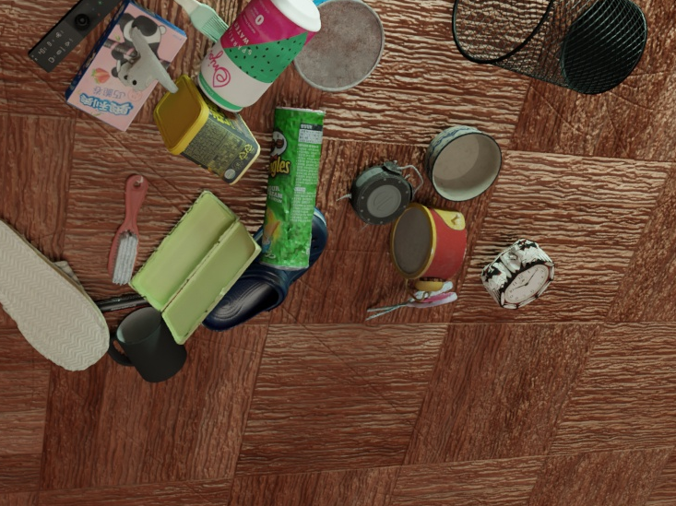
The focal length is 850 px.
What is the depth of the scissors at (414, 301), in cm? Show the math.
Edges: (366, 310), (456, 292)
Physical span across the line of sight ≈ 14.9 cm
Span in pixels = √((456 - 366)² + (310 - 292)²) = 92 px
Distance = focal length × physical span / span in pixels = 850 × 14.9 / 92 = 137.7 cm
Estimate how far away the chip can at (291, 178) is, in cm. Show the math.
Edges: (299, 107), (282, 268)
Physical span across the line of sight ≈ 22.4 cm
Span in pixels = √((299 - 282)² + (268 - 107)²) = 162 px
Distance = focal length × physical span / span in pixels = 850 × 22.4 / 162 = 117.5 cm
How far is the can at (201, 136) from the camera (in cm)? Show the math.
Edges: (160, 99), (248, 168)
Physical span across the line of sight ≈ 14.5 cm
Span in pixels = √((248 - 160)² + (168 - 99)²) = 112 px
Distance = focal length × physical span / span in pixels = 850 × 14.5 / 112 = 110.0 cm
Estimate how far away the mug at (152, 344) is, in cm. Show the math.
Edges: (121, 321), (175, 375)
Physical span across the line of sight ≈ 11.4 cm
Span in pixels = √((175 - 121)² + (375 - 321)²) = 76 px
Distance = focal length × physical span / span in pixels = 850 × 11.4 / 76 = 127.5 cm
